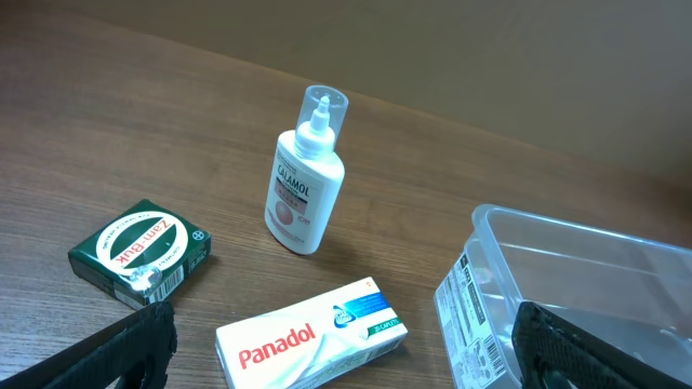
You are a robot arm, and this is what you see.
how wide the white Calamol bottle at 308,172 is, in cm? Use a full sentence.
The width across the white Calamol bottle at 308,172 works out to 5.6 centimetres.
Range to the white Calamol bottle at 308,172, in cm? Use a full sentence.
The estimated depth of the white Calamol bottle at 308,172 from the camera is 25.0 centimetres.
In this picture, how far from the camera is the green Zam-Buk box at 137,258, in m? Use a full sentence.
Measured from the camera, the green Zam-Buk box at 137,258 is 0.230 metres away.
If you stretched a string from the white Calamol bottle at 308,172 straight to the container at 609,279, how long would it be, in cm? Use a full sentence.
The direct distance between the white Calamol bottle at 308,172 and the container at 609,279 works out to 27.1 centimetres.
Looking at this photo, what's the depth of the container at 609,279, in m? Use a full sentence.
The camera is separated from the container at 609,279 by 0.298 metres.
